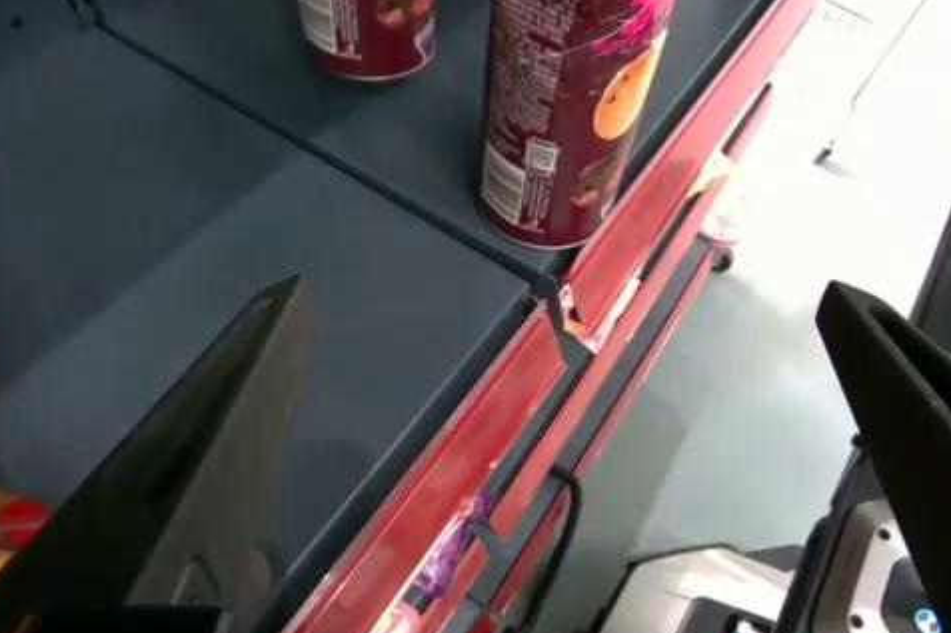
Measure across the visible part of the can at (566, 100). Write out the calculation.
Physical size ≈ 6.0 cm
Opposite edges: (489, 94), (642, 107)
Size in pixels = √((642 − 489)² + (107 − 94)²) = 154 px
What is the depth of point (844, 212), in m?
1.669
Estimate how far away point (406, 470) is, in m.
0.246
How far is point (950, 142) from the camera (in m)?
1.842
